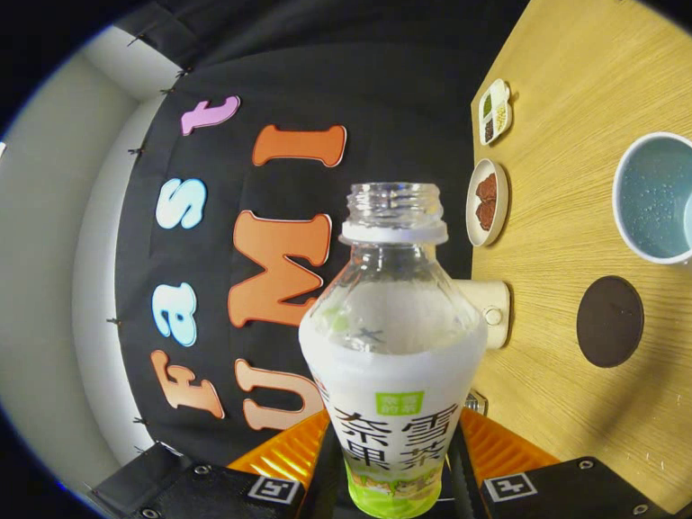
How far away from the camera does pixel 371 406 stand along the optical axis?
75 millimetres

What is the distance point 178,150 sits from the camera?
0.887 meters

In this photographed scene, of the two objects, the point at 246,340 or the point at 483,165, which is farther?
the point at 246,340

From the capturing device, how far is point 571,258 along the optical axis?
10.29 inches

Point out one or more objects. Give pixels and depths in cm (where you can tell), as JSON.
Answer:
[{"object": "clear plastic bottle", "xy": [390, 344]}, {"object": "white cup", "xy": [688, 211]}, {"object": "dark round coaster", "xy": [610, 322], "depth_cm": 18.5}, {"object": "wooden table", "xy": [675, 416]}]

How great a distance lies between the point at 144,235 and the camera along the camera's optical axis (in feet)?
2.865

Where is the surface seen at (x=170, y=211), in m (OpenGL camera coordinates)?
(-0.595, 0.193, -0.856)

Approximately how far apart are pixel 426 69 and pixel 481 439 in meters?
1.074

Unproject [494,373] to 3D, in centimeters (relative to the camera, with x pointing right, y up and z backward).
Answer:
(23.2, -20.9, -39.4)

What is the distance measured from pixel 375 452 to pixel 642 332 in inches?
9.59

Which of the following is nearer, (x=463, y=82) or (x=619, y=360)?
(x=619, y=360)

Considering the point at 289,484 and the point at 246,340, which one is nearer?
the point at 289,484

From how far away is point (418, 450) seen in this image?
8.4 cm

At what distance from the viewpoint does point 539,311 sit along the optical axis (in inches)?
12.26

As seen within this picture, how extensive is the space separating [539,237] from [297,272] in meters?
0.580

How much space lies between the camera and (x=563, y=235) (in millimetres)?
281

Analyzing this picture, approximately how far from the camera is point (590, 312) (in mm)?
215

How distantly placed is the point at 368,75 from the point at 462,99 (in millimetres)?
316
